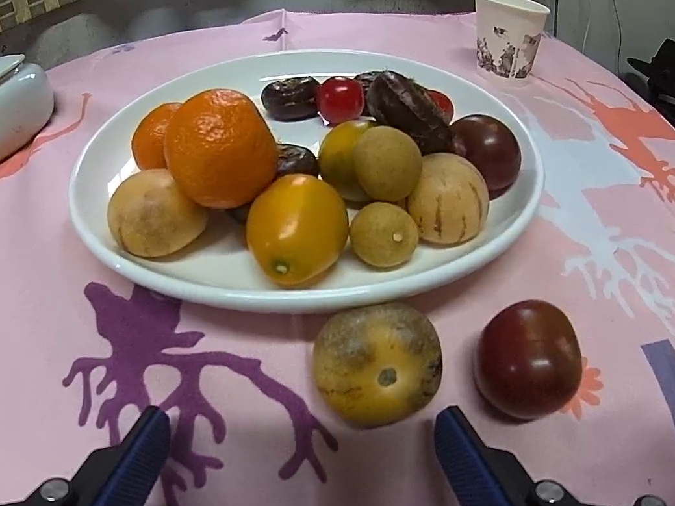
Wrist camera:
**Question:** How wide must the gripper open to fit around the brown fruit at (374, 357)?
**Answer:** Approx. 4.0 centimetres.

**Question:** Which one's nearer, the white plate at (216, 273) or the white jar at (2, 102)?
**Answer:** The white plate.

**Question:** Which one is more distant from the lens: the paper cup at (512, 23) or the brown fruit at (374, 357)?
**Answer:** The paper cup.

